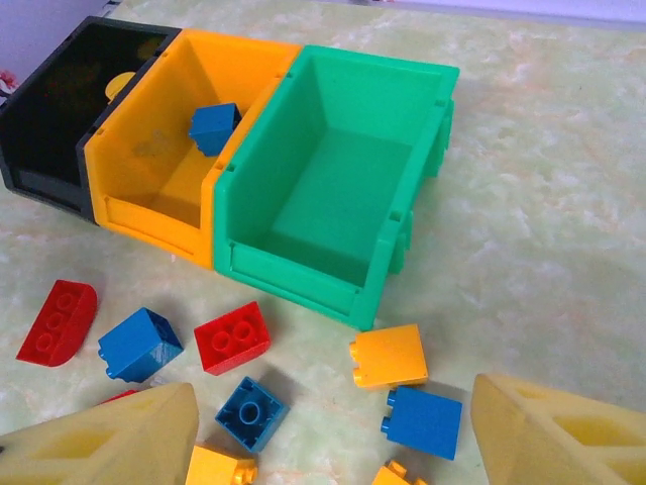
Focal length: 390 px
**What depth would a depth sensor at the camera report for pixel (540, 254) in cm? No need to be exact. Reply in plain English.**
28 centimeters or so.

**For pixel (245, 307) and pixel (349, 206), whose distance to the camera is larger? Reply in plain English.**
My answer is pixel (349, 206).

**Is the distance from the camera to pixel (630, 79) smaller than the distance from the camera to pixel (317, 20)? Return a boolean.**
True

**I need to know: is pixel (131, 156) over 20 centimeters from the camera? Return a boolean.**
True

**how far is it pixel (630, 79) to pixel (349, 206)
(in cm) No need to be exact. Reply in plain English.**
~26 centimeters

